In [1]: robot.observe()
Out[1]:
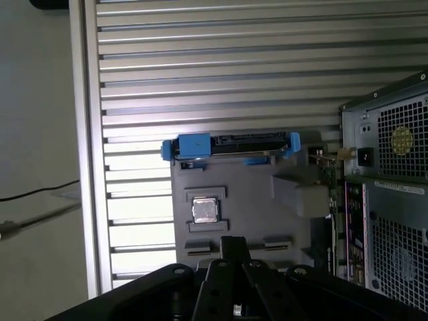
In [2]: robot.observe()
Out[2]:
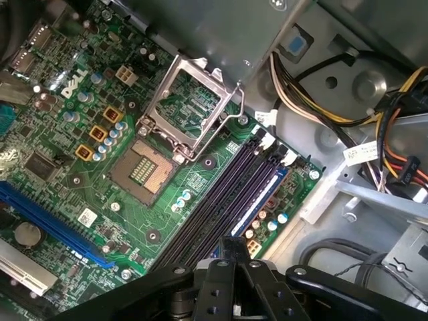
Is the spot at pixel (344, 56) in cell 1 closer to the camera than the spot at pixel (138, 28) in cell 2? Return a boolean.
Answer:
false
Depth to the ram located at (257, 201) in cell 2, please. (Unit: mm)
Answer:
188 millimetres
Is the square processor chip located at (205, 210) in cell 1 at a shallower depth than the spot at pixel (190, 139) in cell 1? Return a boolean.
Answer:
false
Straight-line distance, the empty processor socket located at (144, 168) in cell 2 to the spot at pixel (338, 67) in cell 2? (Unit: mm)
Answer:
180 millimetres
